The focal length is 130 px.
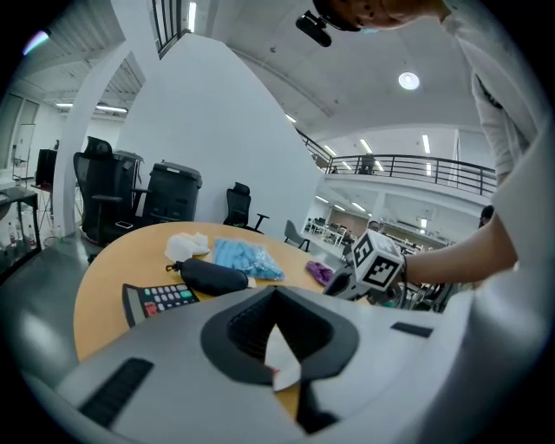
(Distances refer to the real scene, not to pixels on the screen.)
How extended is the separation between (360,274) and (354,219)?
20.656ft

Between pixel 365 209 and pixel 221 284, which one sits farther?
pixel 365 209

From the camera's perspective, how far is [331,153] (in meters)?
5.059

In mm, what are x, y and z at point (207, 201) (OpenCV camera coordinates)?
(-1089, -311, 1921)

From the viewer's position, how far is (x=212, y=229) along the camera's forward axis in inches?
26.89

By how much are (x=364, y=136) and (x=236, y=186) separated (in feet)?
16.440

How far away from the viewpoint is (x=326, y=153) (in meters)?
4.753

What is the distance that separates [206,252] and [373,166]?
16.352ft

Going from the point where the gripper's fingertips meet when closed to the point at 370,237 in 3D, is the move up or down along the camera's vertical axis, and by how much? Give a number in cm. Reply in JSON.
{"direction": "up", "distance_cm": 2.5}

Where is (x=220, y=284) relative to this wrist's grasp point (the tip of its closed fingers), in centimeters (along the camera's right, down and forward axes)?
(-13.3, 9.0, 15.4)

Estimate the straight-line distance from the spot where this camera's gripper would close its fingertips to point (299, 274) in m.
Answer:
0.461

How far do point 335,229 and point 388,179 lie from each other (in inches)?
127.54

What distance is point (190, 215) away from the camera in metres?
1.384

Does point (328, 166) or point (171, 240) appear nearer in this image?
point (171, 240)

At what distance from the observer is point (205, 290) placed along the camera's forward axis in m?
0.255

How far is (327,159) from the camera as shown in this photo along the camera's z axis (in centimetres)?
487.4

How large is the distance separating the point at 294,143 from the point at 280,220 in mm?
1706

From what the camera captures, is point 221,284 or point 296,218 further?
point 296,218

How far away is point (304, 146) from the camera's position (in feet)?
8.812

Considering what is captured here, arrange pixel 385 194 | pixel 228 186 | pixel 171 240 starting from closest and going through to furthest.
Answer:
1. pixel 171 240
2. pixel 228 186
3. pixel 385 194

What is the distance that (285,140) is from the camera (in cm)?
238.1

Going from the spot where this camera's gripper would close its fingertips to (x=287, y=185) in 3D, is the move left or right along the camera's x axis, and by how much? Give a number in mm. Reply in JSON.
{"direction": "right", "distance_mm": 227}

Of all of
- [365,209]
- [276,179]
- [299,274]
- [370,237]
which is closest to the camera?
[370,237]

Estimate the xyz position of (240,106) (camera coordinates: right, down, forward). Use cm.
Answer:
(-59.7, -192.0, 172.2)

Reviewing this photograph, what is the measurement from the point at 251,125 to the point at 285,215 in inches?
76.17

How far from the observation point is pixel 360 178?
355.0 cm

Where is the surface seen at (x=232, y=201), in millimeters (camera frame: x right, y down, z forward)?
(-685, -308, 1980)
